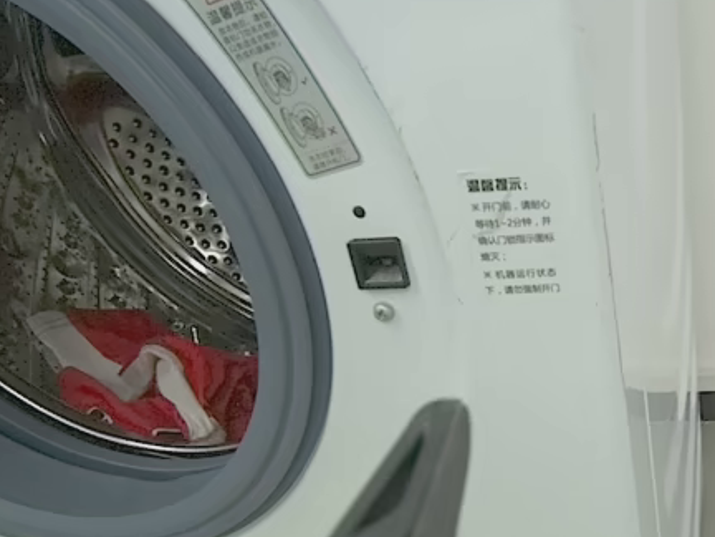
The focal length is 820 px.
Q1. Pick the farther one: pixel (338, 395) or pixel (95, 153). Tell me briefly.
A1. Looks like pixel (95, 153).

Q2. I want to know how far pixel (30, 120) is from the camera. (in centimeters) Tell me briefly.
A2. It's roughly 86.5 centimeters from the lens.

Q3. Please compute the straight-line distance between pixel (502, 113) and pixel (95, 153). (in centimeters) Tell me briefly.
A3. I'd say 67.7 centimeters.

